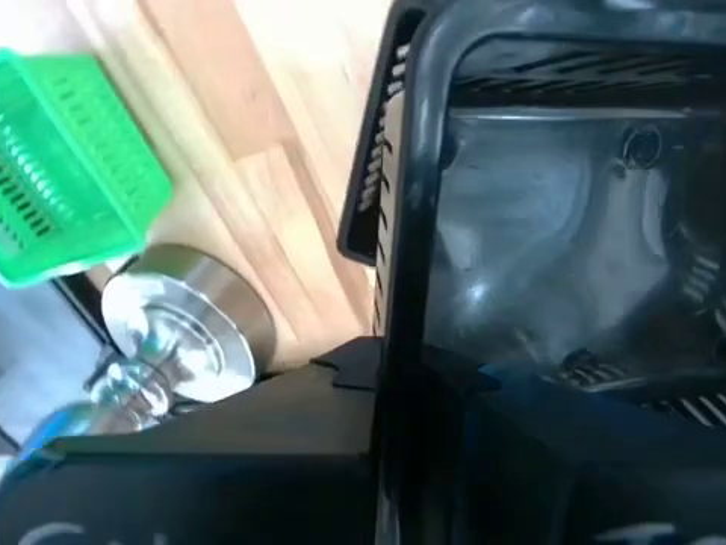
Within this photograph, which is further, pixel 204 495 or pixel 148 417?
pixel 148 417

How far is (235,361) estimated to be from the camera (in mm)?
308

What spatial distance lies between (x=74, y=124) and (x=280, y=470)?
25.0 centimetres

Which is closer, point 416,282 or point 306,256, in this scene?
point 416,282

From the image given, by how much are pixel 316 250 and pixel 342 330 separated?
5.6 cm

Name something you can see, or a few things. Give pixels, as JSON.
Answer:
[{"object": "small black perforated plastic basket", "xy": [607, 227]}]

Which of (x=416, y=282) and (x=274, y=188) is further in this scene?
(x=274, y=188)

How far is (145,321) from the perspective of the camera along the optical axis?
303mm

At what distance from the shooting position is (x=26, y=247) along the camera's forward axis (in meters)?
0.319

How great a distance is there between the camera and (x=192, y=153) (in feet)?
0.884

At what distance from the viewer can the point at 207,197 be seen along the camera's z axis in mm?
282

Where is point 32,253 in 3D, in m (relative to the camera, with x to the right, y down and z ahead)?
(-0.225, -0.013, 0.319)

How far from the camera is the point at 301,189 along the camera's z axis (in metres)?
0.259

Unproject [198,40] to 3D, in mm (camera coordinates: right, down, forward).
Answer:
(-80, -113, 233)

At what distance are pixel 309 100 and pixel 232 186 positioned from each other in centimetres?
7.1

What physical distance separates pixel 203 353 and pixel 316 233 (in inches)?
4.26

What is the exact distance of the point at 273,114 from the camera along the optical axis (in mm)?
242

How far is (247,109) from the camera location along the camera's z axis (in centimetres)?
24.5
